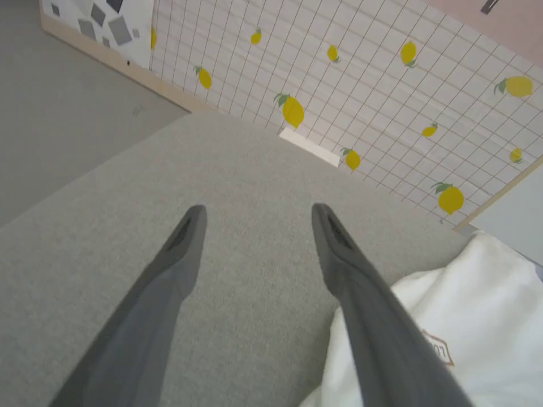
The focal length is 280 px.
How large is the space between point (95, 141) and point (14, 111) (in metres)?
0.264

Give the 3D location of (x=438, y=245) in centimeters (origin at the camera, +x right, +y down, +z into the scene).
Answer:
(23.1, 5.7, 40.3)

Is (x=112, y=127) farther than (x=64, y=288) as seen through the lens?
Yes

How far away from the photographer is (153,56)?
97.7 centimetres

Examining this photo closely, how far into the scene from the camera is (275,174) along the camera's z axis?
387 millimetres

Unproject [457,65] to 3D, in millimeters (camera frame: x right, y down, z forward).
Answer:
(486, -362, 739)

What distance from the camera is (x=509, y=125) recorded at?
77.9cm

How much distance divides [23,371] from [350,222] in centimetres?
33.6

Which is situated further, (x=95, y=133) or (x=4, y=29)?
(x=4, y=29)

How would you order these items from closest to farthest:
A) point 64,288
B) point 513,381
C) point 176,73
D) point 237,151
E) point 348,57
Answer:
point 64,288 → point 513,381 → point 237,151 → point 348,57 → point 176,73

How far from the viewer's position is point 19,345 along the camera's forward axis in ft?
0.521

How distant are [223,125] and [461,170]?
0.795 m

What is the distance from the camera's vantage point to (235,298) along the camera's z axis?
23.5cm

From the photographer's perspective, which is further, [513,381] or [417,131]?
[417,131]

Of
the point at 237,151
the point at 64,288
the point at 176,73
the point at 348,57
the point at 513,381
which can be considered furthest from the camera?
the point at 176,73

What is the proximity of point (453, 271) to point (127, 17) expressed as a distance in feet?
3.907

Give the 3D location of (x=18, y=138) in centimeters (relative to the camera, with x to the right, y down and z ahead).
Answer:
(-71.5, -18.4, 70.4)

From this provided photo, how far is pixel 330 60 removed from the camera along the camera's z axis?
0.820m

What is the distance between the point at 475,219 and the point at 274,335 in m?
1.240

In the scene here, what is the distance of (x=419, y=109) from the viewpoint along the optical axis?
2.705ft

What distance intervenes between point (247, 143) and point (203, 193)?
0.144m

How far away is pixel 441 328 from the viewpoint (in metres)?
0.276

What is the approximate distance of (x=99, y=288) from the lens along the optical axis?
20.0 cm
